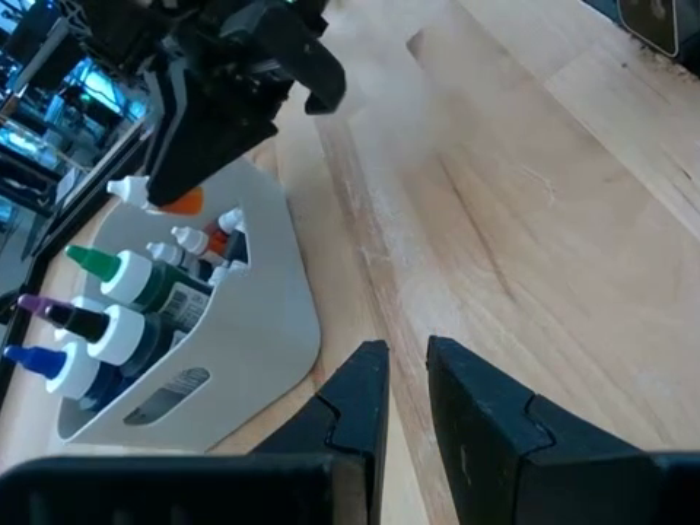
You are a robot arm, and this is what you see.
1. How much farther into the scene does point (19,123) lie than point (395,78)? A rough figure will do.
3.47 m, approximately.
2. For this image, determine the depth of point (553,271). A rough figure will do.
Roughly 0.20 m.
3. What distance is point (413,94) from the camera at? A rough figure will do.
Looks like 0.32 m.
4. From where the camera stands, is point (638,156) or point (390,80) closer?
Point (638,156), it seems.
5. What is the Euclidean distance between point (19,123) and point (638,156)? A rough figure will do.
Around 4.69 m, point to point.
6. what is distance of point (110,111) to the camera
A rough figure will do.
Approximately 4.18 m.
